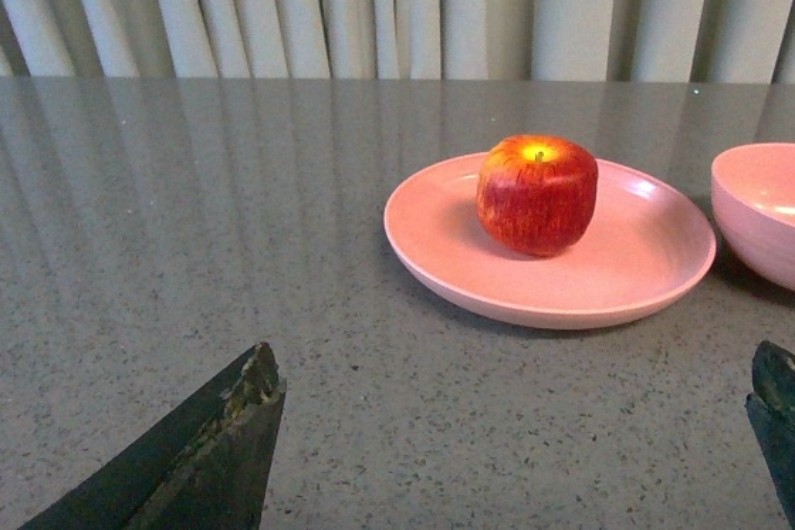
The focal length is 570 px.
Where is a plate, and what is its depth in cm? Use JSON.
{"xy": [645, 250], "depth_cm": 35.2}
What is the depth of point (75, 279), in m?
0.327
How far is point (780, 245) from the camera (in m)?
0.289
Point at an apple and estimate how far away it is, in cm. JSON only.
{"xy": [537, 179], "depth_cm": 30.8}
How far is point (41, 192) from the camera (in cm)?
42.6
